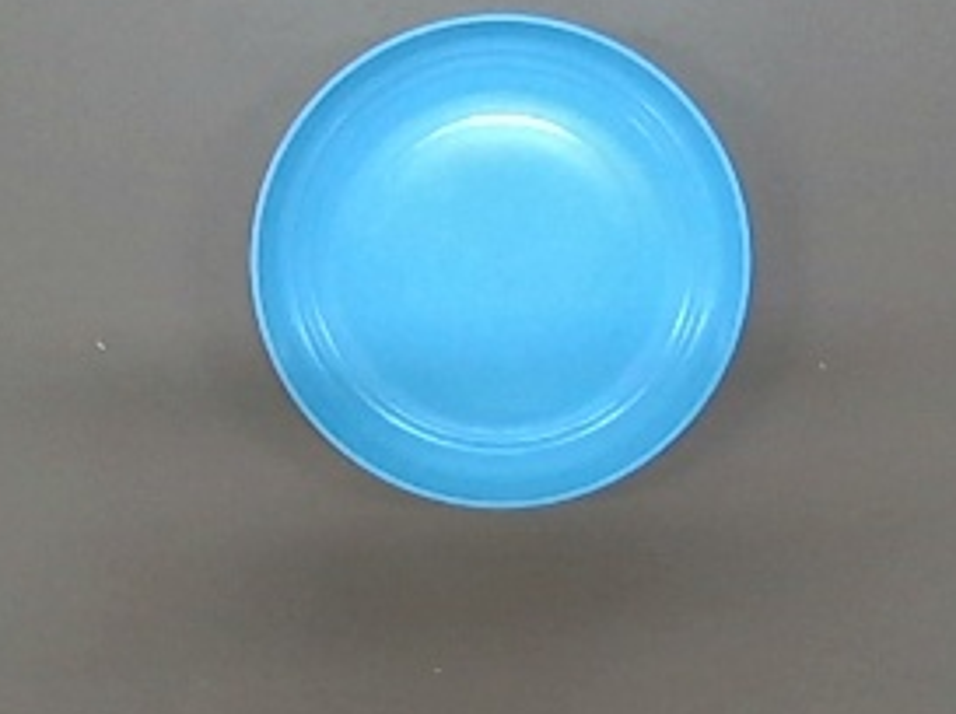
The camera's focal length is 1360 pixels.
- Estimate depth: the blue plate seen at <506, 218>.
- Roughly 21.7 inches.
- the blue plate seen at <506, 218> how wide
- 7.8 inches
